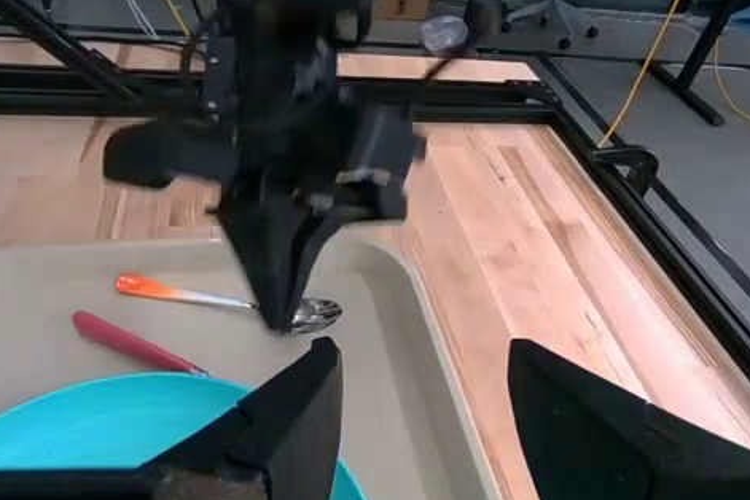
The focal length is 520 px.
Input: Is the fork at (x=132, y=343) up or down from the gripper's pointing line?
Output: down
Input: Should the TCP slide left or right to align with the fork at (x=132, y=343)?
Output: left
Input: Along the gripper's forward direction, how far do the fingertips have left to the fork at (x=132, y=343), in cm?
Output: 21
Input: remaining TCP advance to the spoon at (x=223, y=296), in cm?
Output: 27
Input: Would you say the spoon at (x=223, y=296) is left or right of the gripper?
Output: left
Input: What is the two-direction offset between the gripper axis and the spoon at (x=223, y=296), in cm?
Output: left 13, then down 10
